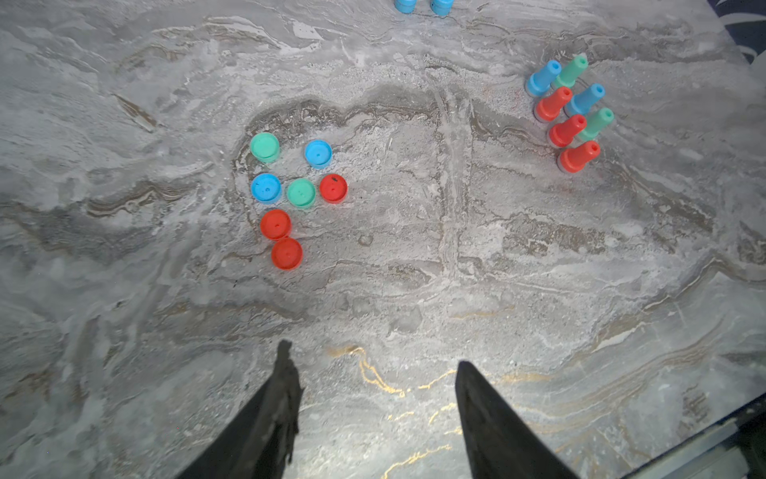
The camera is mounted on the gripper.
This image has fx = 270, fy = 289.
Is the separation between the green cap located at (565, 80) and the tool tip below 87 cm? Return JSON. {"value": true}
With respect to the TCP, which is closer, the blue cap located at (267, 187) or the outer red cap located at (285, 250)? Return JSON. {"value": "outer red cap"}
